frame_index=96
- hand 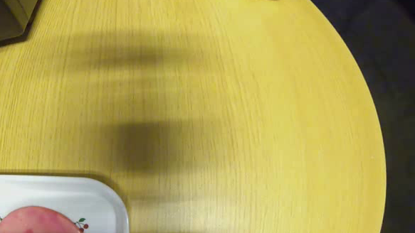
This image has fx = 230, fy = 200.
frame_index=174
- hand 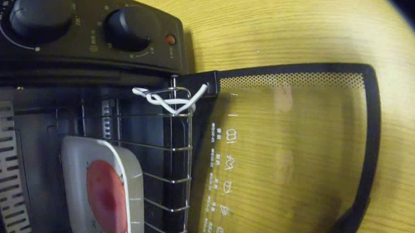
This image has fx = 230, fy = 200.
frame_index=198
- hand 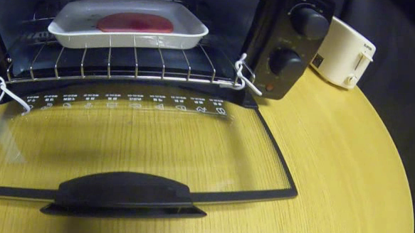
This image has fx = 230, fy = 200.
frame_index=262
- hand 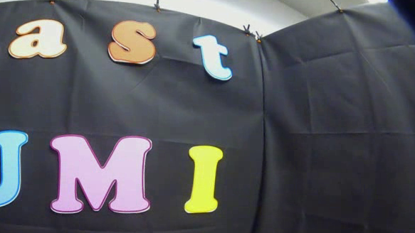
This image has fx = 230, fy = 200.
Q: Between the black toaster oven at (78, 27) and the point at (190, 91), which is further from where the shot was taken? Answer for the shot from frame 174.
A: point at (190, 91)
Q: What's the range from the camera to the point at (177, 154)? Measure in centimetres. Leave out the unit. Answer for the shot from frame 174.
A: 17.1
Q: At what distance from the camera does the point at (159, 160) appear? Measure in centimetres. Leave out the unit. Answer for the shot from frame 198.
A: 18.6
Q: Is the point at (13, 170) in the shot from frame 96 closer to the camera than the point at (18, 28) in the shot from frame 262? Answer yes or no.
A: yes
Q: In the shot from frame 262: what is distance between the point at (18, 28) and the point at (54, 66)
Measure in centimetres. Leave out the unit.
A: 34.6
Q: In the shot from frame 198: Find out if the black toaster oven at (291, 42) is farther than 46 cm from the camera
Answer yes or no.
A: no
